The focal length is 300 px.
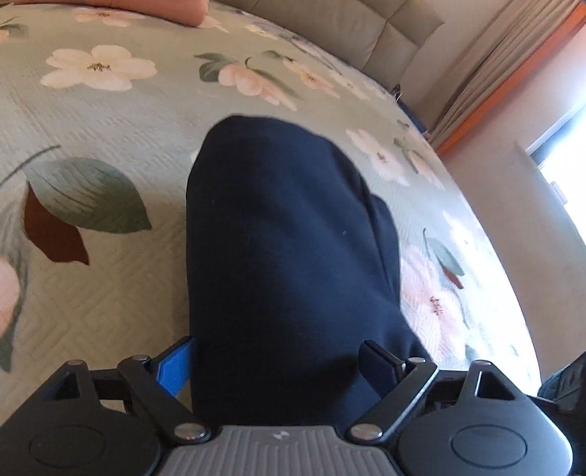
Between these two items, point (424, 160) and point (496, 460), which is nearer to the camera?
point (496, 460)

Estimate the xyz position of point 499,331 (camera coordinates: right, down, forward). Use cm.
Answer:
(48.2, 20.2, 55.3)

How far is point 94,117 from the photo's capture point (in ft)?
0.844

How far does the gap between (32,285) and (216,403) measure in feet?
0.479

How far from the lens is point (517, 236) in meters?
1.360

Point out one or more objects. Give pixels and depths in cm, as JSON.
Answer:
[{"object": "dark navy garment", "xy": [281, 235], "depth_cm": 17.4}, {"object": "padded beige headboard", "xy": [342, 28], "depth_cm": 121.0}, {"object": "floral green bedspread", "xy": [80, 118], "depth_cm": 24.5}]

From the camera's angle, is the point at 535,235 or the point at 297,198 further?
the point at 535,235

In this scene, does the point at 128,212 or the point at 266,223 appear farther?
the point at 128,212

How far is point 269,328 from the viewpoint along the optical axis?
143 mm

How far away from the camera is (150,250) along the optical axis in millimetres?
214

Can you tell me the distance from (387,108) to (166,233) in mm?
1202

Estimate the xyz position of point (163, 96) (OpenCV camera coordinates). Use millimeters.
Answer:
(-171, -195, 347)

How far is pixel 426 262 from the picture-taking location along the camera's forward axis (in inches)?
18.87

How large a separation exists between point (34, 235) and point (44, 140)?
0.115 m

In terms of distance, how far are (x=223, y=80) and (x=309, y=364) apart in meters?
0.496

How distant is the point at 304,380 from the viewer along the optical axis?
0.446 ft

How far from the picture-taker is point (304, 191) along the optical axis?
205mm

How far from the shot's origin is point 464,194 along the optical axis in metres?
1.653
